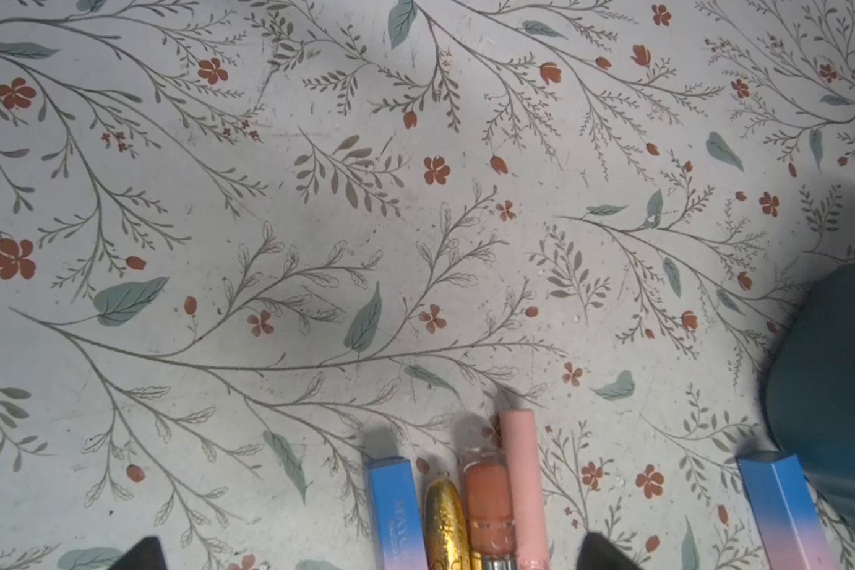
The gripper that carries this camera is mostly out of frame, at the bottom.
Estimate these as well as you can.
What's the straight-line gap from fingertip to the blue-pink lipstick, in inches?
10.2
